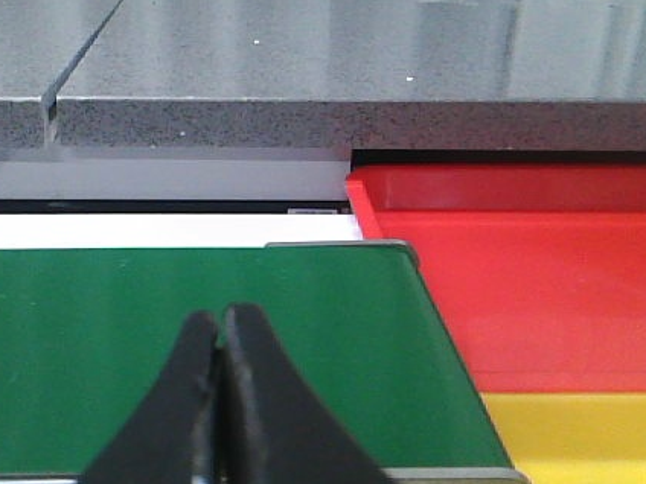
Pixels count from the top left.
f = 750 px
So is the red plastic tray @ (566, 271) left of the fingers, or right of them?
Right, as far as I can tell.
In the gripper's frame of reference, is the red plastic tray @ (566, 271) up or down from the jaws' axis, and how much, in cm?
Go 16.9 cm down.
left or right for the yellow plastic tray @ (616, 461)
Right, I think.
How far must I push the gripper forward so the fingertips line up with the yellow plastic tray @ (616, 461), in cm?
Something like 17.4 cm.
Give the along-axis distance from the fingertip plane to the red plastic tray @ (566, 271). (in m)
Roughly 0.339 m ahead of the tips.
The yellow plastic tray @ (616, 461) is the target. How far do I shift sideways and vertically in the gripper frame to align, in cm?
You'd move 17.4 cm right and 17.5 cm down.
